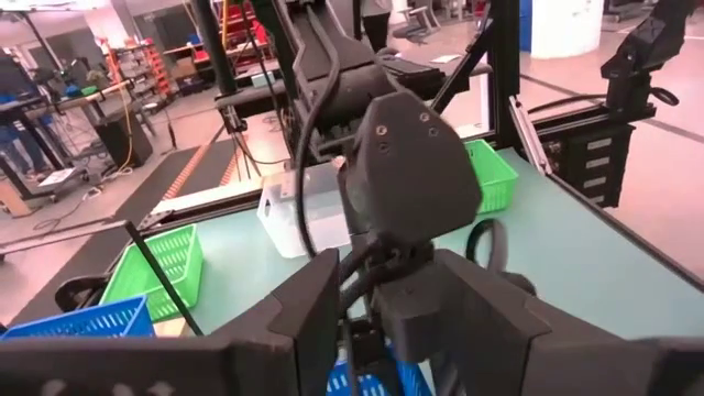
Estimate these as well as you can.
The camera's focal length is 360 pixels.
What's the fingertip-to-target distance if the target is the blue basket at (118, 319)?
38.3 cm
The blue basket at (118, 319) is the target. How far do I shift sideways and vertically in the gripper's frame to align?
left 26.0 cm and down 18.8 cm
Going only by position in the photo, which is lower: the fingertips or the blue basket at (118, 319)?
the blue basket at (118, 319)
